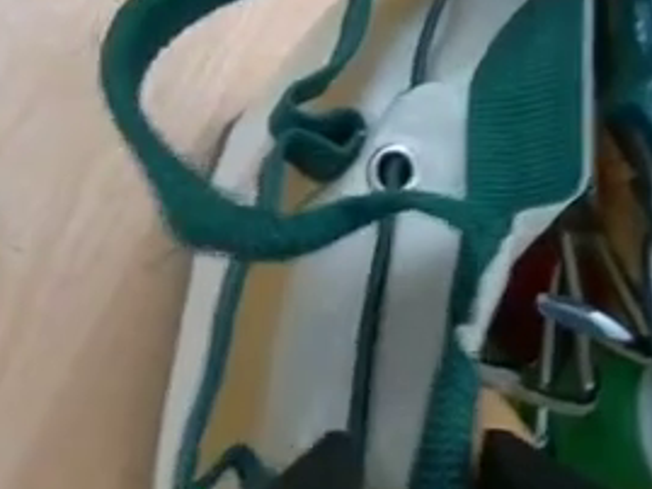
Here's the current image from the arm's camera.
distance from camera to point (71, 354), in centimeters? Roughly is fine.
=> 21 centimeters
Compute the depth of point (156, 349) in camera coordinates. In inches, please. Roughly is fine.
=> 9 inches
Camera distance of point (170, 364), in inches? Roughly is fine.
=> 9 inches
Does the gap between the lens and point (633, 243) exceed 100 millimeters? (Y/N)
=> Y
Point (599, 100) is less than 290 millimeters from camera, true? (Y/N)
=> Y
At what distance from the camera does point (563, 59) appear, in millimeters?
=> 139 millimeters
